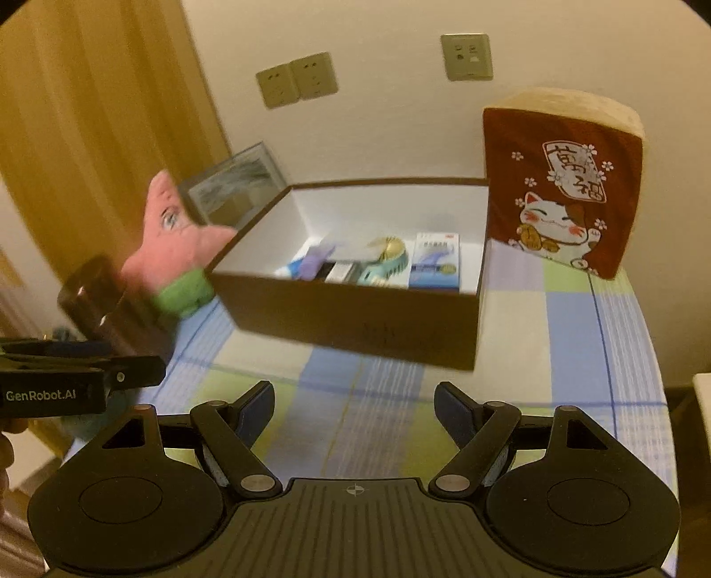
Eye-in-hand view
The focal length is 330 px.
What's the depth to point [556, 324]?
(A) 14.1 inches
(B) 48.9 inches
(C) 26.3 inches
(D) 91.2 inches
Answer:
(A) 14.1 inches
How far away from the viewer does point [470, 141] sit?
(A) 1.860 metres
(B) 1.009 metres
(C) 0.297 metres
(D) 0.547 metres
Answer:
(D) 0.547 metres
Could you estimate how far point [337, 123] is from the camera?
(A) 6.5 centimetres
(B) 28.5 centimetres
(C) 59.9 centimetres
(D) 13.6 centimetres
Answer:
(C) 59.9 centimetres
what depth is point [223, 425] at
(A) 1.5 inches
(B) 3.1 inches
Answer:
(B) 3.1 inches
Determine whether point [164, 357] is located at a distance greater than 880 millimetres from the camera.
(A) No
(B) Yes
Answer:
(A) No
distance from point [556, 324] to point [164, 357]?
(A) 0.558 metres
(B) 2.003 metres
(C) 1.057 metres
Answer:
(A) 0.558 metres
